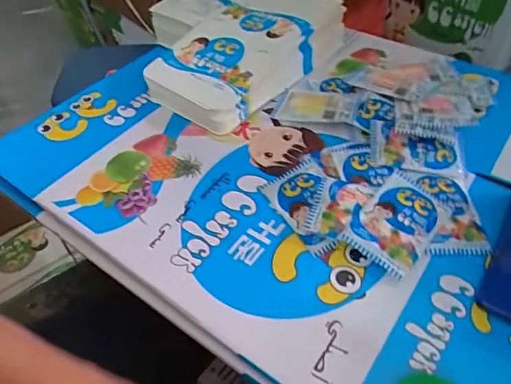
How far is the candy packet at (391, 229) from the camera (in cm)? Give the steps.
Endpoints: (420, 189), (364, 255)
Real span ≈ 8.2 cm
Span in the image = √((420 - 364)² + (255 - 189)²) = 87 px
Focal length ≈ 430 px
Depth = focal length × real span / span in the image = 430 × 8.2 / 87 = 40.5 cm
